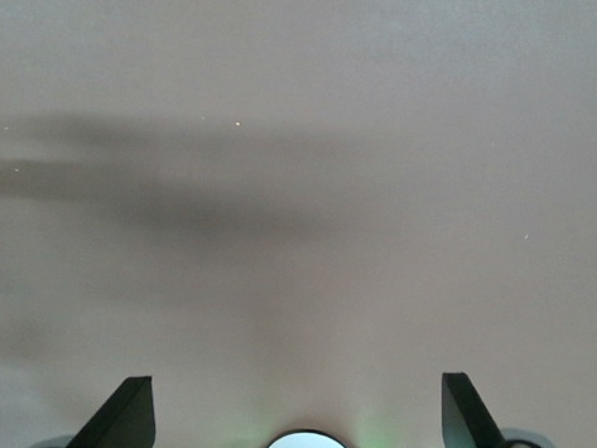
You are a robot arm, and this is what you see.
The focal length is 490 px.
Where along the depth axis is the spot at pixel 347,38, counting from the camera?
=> The distance from the camera to the spot at pixel 347,38 is 561 millimetres.
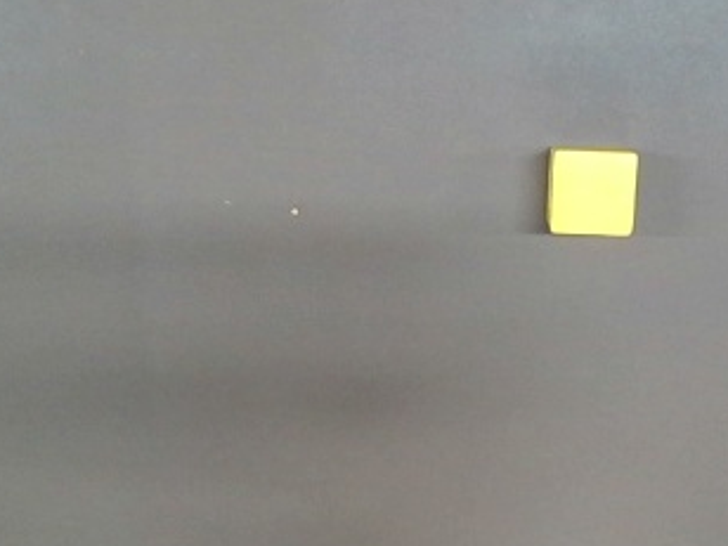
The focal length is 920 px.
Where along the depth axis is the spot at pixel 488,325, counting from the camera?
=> The distance from the camera to the spot at pixel 488,325 is 607 millimetres.
